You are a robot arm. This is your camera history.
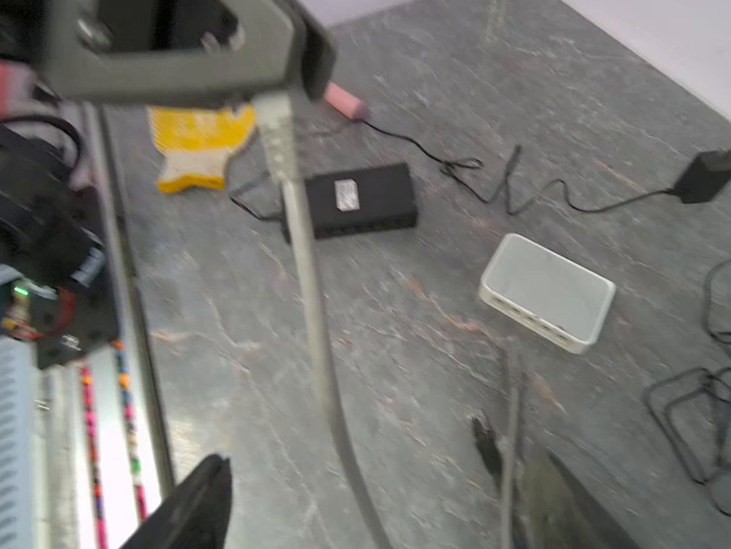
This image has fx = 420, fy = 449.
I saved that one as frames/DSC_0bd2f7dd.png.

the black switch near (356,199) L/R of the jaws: Left.
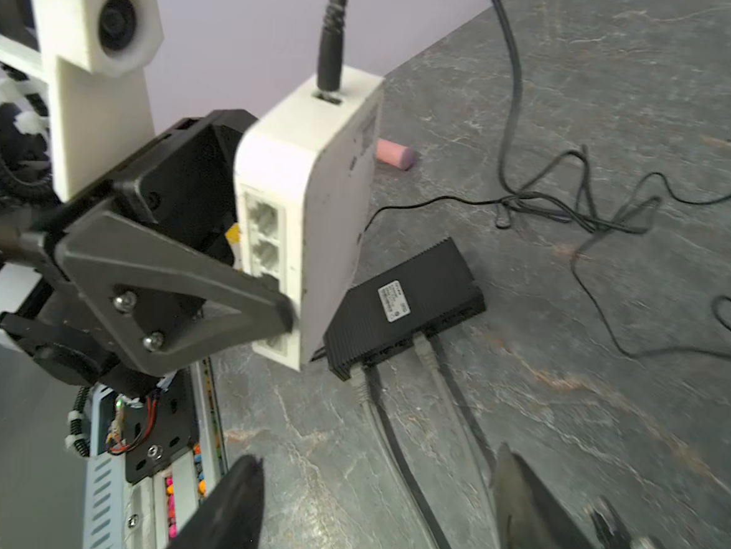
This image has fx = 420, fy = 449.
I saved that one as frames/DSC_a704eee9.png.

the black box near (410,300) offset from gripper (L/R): Right by 0.032 m.
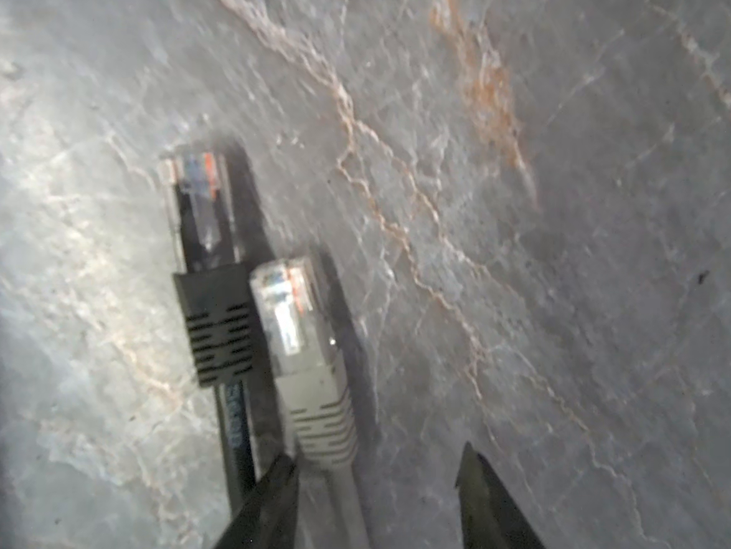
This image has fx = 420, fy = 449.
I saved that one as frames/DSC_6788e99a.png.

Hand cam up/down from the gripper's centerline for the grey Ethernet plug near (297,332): Up.
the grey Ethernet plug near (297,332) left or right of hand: Left.
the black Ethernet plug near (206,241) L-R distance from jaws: Left by 0.031 m.
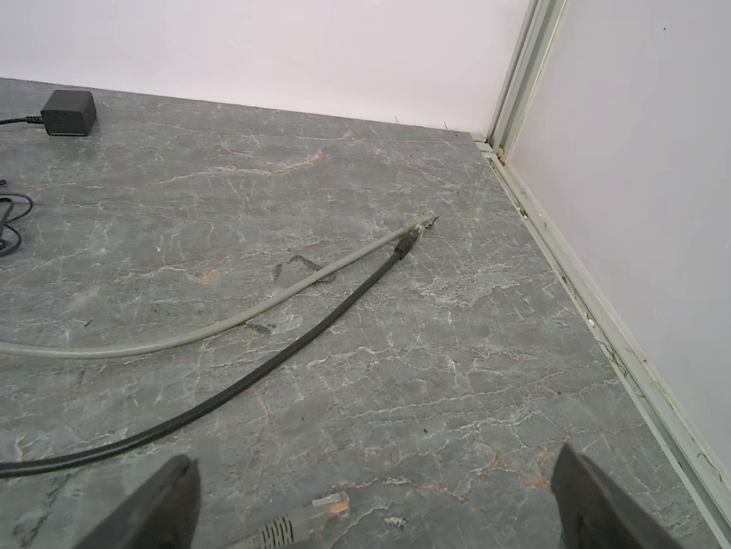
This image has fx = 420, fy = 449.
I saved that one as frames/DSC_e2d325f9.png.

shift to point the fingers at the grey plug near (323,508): Left by 0.025 m, down by 0.114 m.
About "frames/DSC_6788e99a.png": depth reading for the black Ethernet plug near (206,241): 0.079 m.
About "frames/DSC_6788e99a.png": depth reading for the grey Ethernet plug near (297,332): 0.086 m.
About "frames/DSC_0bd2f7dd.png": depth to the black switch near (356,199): 0.439 m.
